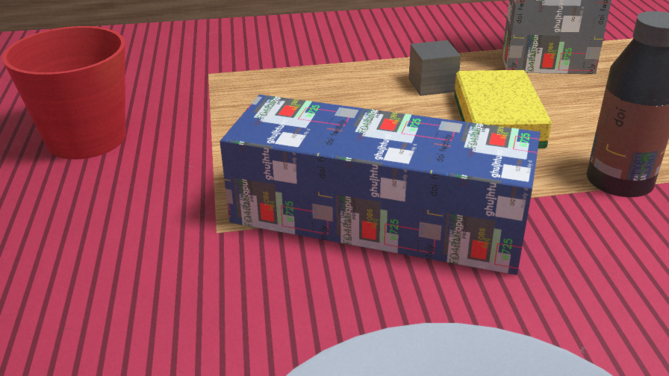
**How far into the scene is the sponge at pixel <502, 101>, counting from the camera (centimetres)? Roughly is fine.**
59

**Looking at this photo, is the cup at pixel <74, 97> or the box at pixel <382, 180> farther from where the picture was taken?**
cup

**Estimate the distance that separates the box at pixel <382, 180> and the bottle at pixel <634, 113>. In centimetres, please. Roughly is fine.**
18

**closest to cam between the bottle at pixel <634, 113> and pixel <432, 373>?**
pixel <432, 373>

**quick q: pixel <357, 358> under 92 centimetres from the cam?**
Yes

